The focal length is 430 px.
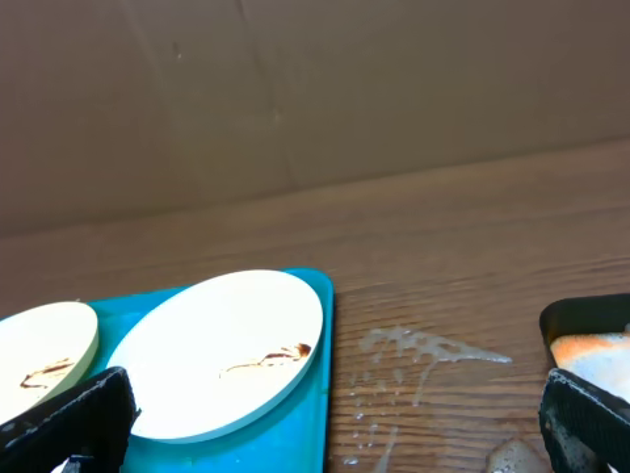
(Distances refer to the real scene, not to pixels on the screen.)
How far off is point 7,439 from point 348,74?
544mm

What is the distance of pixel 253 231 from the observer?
57.1 centimetres

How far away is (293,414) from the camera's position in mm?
299

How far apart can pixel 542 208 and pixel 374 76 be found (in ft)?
0.854

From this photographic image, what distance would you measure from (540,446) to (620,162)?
406 millimetres

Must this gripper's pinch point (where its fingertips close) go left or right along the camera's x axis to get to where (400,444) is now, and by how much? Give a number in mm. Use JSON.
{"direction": "right", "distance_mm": 50}

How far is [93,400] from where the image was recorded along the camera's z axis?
8.2cm

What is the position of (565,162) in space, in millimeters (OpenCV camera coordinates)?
(320, -95, 526)

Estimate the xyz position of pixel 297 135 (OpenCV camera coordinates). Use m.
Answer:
(-0.024, -0.142, 0.603)

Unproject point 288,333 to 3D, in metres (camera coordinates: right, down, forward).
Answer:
(-0.023, 0.083, 0.371)

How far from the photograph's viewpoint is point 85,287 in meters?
0.554

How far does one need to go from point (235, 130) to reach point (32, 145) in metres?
0.340

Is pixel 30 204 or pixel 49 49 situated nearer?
pixel 49 49

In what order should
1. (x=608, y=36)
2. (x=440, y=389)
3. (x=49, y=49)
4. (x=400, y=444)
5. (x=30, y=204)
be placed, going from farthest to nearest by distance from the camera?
(x=30, y=204) > (x=49, y=49) > (x=608, y=36) > (x=440, y=389) > (x=400, y=444)

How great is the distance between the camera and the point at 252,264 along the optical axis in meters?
0.501

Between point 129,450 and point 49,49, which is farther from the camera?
point 49,49

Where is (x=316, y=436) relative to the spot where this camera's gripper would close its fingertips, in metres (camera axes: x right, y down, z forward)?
(-0.003, 0.094, 0.178)

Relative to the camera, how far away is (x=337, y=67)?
1.781 feet

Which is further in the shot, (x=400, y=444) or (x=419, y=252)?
(x=419, y=252)

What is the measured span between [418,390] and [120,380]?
0.246 meters

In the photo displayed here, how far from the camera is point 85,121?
645 mm

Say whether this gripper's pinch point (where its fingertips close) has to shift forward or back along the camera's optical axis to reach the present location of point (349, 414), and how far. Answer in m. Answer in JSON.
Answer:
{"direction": "forward", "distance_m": 0.199}

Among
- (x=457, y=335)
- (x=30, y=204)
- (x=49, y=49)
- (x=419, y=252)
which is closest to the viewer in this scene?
(x=457, y=335)

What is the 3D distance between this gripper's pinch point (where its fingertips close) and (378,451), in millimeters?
202

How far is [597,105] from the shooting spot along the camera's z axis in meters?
0.519

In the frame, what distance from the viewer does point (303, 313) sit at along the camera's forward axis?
1.217 ft

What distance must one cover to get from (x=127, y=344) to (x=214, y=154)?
335mm
